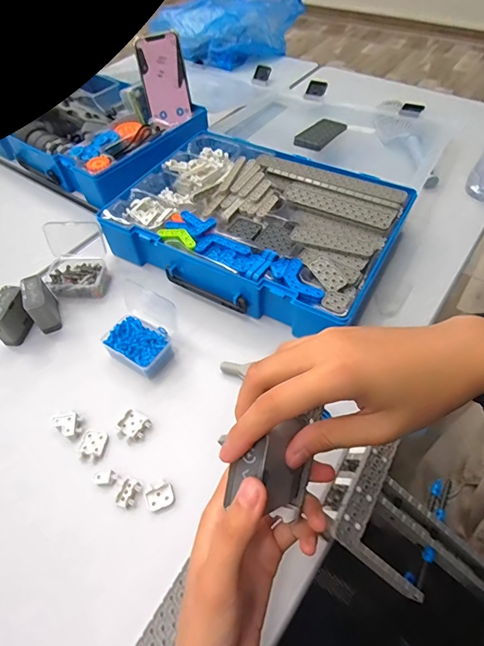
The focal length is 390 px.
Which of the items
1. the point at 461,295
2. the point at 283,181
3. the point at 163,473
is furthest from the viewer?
the point at 461,295

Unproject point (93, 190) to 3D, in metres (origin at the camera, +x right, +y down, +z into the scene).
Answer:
(-0.231, -0.206, 0.601)

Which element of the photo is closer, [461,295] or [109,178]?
[109,178]

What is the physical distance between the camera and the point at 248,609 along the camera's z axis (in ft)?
0.80

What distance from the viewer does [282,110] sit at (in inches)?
31.59

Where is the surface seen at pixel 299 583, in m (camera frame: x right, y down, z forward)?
(0.049, 0.222, 0.329)

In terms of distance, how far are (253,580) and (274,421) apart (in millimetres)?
126

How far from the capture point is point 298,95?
30.70 inches

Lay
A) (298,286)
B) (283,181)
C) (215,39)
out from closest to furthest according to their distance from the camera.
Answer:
(298,286)
(283,181)
(215,39)

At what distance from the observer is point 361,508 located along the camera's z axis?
325mm

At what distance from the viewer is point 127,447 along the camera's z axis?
397 mm

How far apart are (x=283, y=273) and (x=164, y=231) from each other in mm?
164

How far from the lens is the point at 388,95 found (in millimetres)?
754

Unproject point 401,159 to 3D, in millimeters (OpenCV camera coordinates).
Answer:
(278, -285, 672)

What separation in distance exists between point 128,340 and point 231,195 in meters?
0.25

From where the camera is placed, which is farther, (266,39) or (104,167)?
(266,39)

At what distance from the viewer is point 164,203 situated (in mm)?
541

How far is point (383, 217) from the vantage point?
50.2cm

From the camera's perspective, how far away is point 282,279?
17.41 inches

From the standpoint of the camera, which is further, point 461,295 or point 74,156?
point 461,295

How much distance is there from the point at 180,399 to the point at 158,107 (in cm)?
54.6

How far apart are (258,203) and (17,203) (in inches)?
15.99

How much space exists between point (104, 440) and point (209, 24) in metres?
0.95
